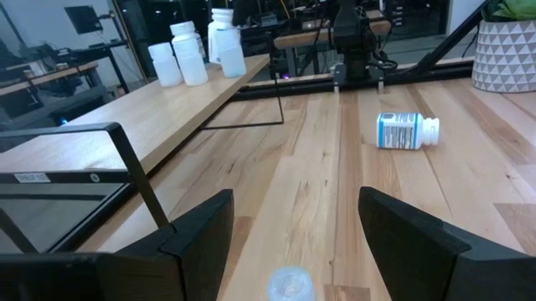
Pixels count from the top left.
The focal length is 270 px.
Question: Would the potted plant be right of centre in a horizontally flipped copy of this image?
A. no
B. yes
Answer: A

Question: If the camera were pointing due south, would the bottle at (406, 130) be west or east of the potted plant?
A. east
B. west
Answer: A

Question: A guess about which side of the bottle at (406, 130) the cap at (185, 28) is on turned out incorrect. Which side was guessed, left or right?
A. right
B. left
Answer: A

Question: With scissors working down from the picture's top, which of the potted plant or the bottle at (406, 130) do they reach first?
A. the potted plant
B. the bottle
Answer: A

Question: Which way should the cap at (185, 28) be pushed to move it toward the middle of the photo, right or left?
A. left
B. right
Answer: B

